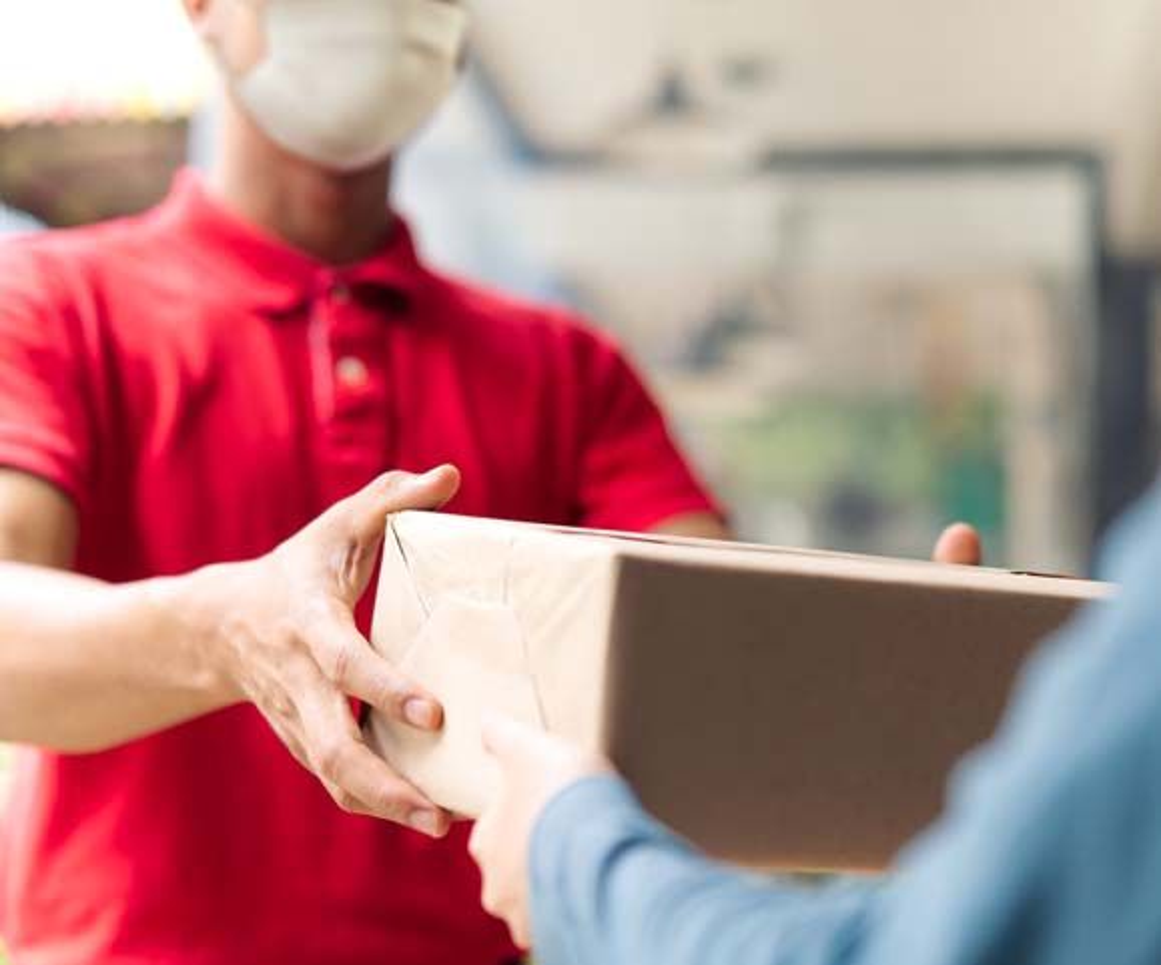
At full length, the shirt button placket at pixel [353, 388] measures close to 0.4 ft.
The width of the shirt button placket at pixel [353, 388] is 0.1 ft.
Looking at the brown cardboard box at pixel [712, 677] and the shirt collar at pixel [279, 259], the one further back is the shirt collar.
